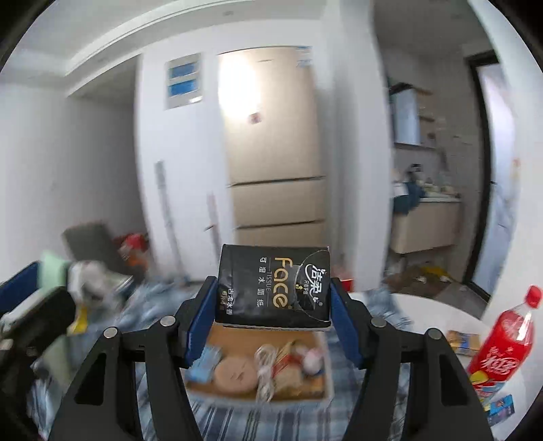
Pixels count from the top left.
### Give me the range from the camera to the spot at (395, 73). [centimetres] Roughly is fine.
127 cm.

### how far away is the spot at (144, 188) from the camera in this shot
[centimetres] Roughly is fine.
161 cm.

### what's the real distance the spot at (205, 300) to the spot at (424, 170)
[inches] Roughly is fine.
84 in.

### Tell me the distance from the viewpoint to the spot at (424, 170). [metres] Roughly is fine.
1.52 m.

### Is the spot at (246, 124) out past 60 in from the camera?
Nope.

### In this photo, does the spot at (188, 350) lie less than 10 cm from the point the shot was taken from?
Yep.

